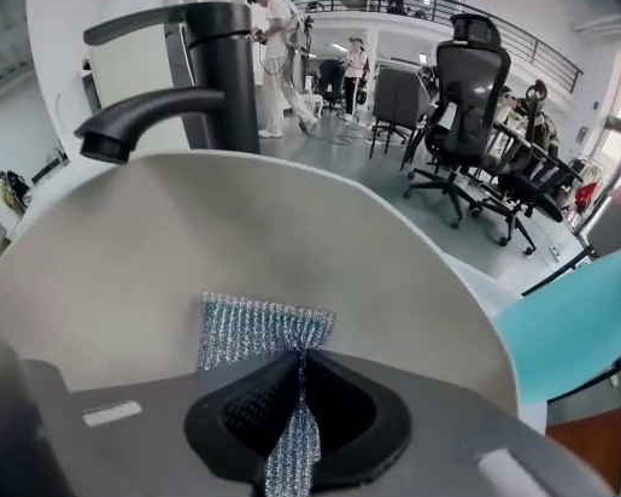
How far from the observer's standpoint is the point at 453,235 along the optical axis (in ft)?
3.226

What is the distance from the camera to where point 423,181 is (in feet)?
4.684

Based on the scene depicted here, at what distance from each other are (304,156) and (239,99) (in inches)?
67.83

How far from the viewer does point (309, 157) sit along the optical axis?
163.1 centimetres

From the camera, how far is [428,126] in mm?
966

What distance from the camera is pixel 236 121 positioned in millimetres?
118

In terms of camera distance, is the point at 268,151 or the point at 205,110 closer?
the point at 205,110

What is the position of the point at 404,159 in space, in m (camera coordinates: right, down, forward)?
(0.856, -0.812, 1.484)

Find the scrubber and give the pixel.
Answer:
(269, 329)

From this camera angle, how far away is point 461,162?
0.868m

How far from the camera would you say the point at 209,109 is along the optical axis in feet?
0.323

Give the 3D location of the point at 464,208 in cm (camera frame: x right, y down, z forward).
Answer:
(125.4, -34.3, 122.6)

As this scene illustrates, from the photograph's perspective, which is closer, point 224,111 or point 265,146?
point 224,111

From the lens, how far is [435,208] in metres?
1.171

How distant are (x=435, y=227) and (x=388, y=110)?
1007 mm

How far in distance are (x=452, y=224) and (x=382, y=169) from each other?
79.9cm

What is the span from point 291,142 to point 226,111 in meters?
2.120
